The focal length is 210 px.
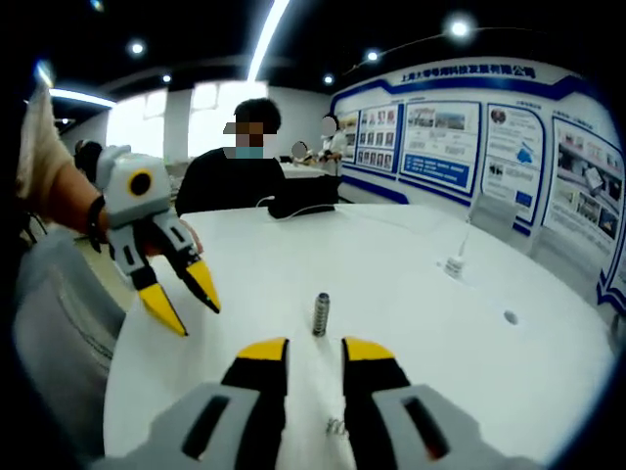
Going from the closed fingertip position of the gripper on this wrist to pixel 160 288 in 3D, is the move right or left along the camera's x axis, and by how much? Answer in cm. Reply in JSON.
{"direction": "left", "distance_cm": 12.7}

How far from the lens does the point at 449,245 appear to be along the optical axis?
20.31 inches

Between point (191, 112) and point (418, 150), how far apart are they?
4.426 meters

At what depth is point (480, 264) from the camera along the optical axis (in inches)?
16.29

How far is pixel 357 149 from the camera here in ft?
11.246

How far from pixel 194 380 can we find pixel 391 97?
11.307 feet

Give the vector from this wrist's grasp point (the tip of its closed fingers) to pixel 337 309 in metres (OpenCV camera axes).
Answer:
(0.026, 0.030, 0.141)

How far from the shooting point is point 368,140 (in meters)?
3.087

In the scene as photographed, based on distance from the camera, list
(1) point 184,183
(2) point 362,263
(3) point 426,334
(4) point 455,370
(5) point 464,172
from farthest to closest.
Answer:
(5) point 464,172, (1) point 184,183, (2) point 362,263, (3) point 426,334, (4) point 455,370

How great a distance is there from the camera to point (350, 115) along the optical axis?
11.231 ft

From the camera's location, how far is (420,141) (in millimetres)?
2140

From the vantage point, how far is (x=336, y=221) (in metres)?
0.599

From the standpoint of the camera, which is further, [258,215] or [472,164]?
[472,164]

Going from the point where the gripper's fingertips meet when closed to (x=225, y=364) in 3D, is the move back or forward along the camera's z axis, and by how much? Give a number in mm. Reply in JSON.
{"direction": "forward", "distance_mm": 44}

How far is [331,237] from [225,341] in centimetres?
34.7

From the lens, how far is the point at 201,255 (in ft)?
1.191

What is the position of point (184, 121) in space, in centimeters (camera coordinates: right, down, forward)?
(-285.2, -260.9, 320.6)

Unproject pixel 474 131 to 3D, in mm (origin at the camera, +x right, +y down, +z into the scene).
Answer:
(1626, -1132, 1398)

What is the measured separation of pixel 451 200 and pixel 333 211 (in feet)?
6.300

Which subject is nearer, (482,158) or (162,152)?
(482,158)

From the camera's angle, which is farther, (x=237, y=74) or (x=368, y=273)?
(x=237, y=74)

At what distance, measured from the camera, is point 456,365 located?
17.0cm

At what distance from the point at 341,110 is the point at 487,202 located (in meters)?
3.536

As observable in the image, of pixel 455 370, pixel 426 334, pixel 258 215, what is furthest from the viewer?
pixel 258 215

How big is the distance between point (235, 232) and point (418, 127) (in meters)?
2.644

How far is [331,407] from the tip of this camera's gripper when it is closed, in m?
0.089

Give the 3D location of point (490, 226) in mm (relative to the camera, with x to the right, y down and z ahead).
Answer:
(1506, -135, 1297)
